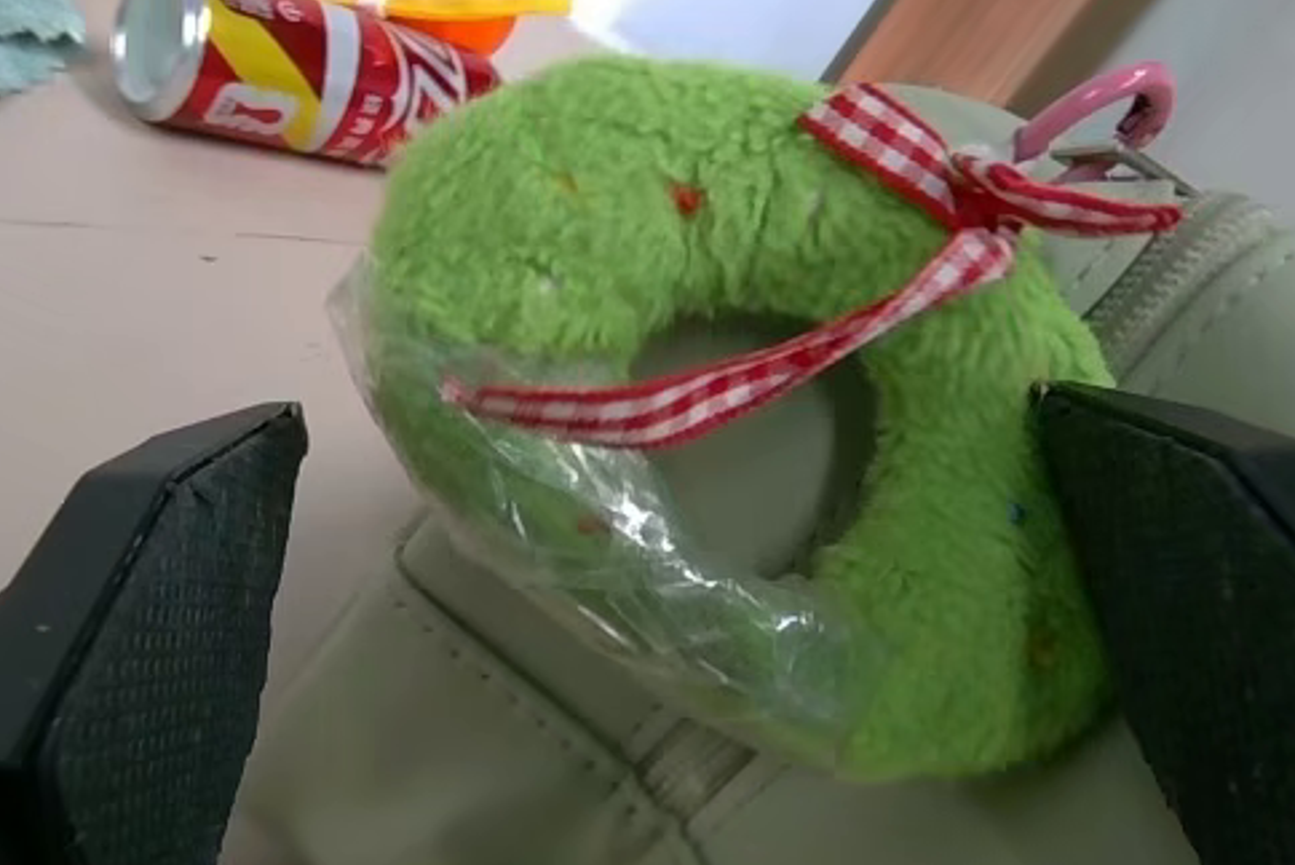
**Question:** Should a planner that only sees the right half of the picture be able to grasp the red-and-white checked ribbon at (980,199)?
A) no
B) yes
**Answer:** B

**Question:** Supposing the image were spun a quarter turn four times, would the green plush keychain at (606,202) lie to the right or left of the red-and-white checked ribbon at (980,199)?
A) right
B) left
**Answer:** B

